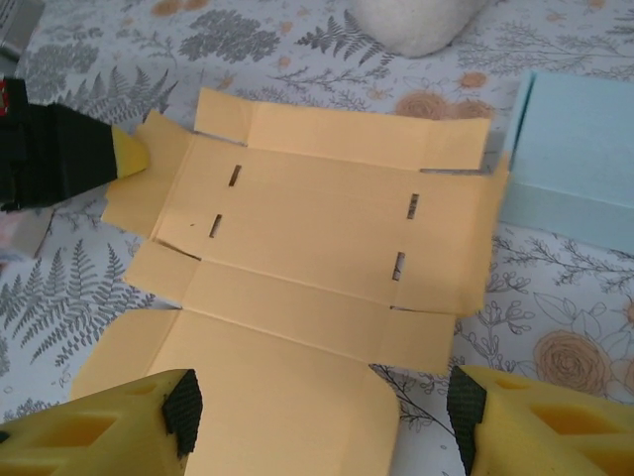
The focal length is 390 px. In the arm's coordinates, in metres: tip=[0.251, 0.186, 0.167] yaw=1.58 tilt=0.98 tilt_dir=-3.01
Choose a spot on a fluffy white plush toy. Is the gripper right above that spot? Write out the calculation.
Fluffy white plush toy: at (412, 29)
Going straight down, the gripper lands at: (371, 429)
Error right in the image ≈ 0.062 m
Error up in the image ≈ 0.291 m
Image right, in the arm's axes = (cos(yaw), sin(yaw)) = (cos(1.58), sin(1.58)) = (-0.009, 1.000)
Image up, in the arm's axes = (-sin(yaw), cos(yaw)) = (-1.000, -0.009)
Move = error right × image right + error up × image up = 0.062 × (-0.009, 1.000) + 0.291 × (-1.000, -0.009) = (-0.292, 0.059) m
Target = tip + move = (0.251, 0.186) + (-0.292, 0.059) = (-0.041, 0.245) m
Distance to move = √((-0.292)² + 0.059²) = 0.298 m
Lined up (within 0.02 m)? 0.298 ≥ 0.02, so no
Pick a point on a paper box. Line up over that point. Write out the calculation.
Paper box: at (280, 223)
Going straight down, the gripper lands at: (371, 429)
Error right in the image ≈ -0.056 m
Error up in the image ≈ 0.142 m
Image right, in the arm's axes = (cos(yaw), sin(yaw)) = (cos(1.58), sin(1.58)) = (-0.009, 1.000)
Image up, in the arm's axes = (-sin(yaw), cos(yaw)) = (-1.000, -0.009)
Move = error right × image right + error up × image up = -0.056 × (-0.009, 1.000) + 0.142 × (-1.000, -0.009) = (-0.141, -0.057) m
Target = tip + move = (0.251, 0.186) + (-0.141, -0.057) = (0.110, 0.129) m
Distance to move = √((-0.141)² + (-0.057)²) = 0.152 m
Already lined up (within 0.02 m)? 0.152 ≥ 0.02, so no
